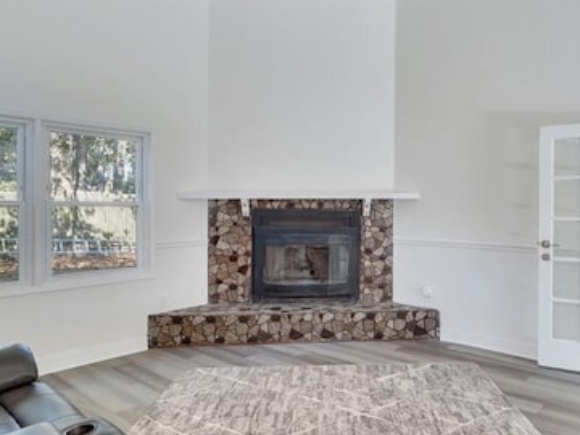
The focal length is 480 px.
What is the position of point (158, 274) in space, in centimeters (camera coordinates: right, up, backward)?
(-121, -54, -472)

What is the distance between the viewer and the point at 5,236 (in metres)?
3.97

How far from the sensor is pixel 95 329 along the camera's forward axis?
4.33 metres

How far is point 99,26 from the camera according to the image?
4267mm

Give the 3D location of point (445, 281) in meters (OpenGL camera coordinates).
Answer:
(1.55, -0.63, -4.55)

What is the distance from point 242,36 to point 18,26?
194cm

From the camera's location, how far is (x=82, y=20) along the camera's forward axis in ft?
13.7

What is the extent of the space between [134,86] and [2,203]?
4.74ft

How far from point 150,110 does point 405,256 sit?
2874 millimetres

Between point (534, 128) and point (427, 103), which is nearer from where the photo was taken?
point (534, 128)

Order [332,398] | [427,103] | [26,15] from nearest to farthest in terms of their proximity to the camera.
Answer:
[332,398] < [26,15] < [427,103]

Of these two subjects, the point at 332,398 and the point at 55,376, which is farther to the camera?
the point at 55,376

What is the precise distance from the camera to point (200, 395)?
11.2 ft

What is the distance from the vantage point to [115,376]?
392 centimetres

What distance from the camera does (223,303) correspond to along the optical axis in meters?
5.02

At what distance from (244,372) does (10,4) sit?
3.30 m

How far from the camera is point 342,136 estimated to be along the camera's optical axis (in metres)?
4.98

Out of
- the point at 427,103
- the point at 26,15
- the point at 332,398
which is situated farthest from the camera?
the point at 427,103

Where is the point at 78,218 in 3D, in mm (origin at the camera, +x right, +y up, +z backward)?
(-1771, -1, -4335)

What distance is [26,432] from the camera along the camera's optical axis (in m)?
1.69

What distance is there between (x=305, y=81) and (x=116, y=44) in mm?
1777

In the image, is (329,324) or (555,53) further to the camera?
(329,324)

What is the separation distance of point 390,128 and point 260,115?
54.2 inches
